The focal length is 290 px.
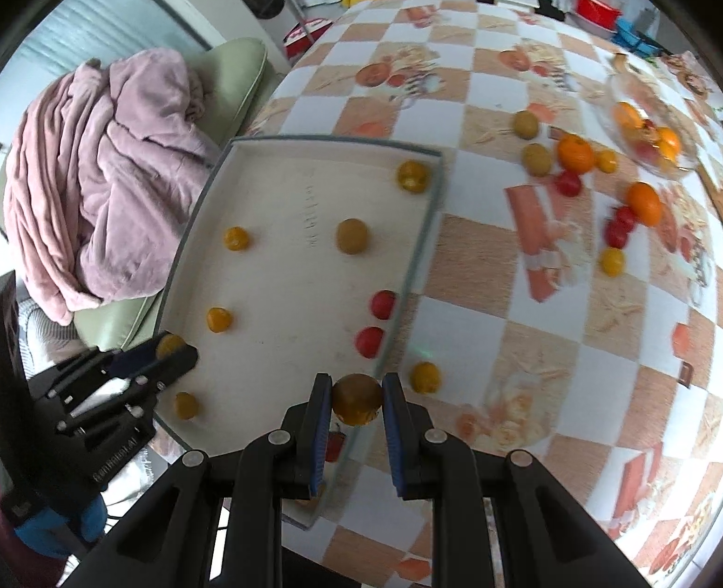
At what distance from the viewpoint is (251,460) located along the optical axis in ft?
0.200

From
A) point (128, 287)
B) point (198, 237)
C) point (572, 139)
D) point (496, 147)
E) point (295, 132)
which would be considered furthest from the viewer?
point (128, 287)

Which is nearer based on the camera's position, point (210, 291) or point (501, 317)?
point (501, 317)

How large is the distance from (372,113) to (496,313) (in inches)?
8.77

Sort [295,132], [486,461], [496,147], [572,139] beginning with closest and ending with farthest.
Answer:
1. [486,461]
2. [572,139]
3. [496,147]
4. [295,132]

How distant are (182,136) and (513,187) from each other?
545 millimetres

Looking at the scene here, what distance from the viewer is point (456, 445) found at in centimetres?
6.8

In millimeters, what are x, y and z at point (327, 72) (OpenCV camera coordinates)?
(-41, -281, 280)

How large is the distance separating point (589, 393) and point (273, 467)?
0.209m

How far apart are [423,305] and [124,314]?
669 mm

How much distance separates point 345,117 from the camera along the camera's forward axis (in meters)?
0.258

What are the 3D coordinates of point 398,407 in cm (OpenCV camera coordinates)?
(1.2, 3.8, 9.0)

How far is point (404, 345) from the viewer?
0.198m

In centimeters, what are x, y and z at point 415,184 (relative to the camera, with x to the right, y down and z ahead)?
(4.0, -8.2, 20.0)

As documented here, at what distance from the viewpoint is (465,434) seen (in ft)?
0.564

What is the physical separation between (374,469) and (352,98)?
0.355 m

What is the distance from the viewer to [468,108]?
0.727ft

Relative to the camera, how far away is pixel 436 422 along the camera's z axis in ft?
0.590

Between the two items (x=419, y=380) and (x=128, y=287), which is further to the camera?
(x=128, y=287)

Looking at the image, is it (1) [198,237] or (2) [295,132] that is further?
(2) [295,132]

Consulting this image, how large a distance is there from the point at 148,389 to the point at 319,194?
19.6 cm

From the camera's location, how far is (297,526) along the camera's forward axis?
0.502 ft

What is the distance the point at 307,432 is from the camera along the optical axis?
0.076 m
